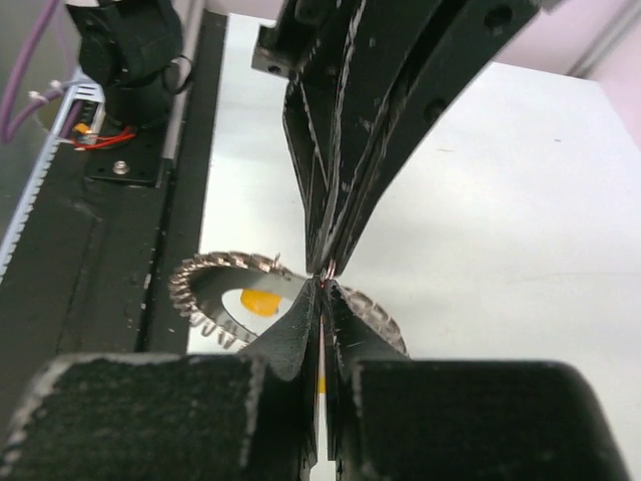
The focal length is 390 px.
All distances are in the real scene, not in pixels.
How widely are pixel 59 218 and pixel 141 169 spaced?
9.2 cm

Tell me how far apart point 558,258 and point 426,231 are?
18.3 cm

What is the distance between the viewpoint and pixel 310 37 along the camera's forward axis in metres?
0.158

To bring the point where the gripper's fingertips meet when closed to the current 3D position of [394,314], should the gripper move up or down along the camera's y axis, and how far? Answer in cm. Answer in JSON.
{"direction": "down", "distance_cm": 5.7}

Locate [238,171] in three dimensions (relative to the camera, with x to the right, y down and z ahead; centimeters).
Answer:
(-10.0, -8.2, 45.4)

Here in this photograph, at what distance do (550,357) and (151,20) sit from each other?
1.713 ft

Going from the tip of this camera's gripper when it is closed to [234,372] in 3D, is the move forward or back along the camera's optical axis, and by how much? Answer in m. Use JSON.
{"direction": "back", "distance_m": 0.116}

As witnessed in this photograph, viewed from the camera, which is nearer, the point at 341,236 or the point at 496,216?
the point at 341,236

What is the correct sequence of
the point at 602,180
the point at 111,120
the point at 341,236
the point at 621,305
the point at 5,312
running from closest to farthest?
the point at 341,236 → the point at 5,312 → the point at 111,120 → the point at 621,305 → the point at 602,180

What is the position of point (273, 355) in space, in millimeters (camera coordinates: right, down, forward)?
(-10, 23, 78)

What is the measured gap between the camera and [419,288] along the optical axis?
16.84 inches

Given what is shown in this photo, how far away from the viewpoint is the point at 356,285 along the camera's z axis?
412 mm

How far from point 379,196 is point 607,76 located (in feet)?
2.690

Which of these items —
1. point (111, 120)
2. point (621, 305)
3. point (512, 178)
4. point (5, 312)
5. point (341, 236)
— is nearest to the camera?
point (341, 236)

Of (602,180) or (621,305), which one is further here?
(602,180)

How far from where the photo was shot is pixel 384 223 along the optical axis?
18.16 inches

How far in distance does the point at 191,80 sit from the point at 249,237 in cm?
25.0

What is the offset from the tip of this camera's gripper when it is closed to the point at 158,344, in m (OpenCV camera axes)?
(-0.145, 0.072, 0.192)

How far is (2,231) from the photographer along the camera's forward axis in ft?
1.172

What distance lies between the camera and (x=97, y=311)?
338 mm

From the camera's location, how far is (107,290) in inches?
13.74

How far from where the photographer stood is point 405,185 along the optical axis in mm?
501

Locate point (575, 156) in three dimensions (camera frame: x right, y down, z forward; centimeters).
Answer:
(39.6, -13.5, 61.3)

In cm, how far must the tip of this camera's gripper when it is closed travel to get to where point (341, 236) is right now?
2.5

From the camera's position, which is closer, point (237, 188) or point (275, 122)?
point (237, 188)

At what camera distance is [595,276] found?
0.495 m

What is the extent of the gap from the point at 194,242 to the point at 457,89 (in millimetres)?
326
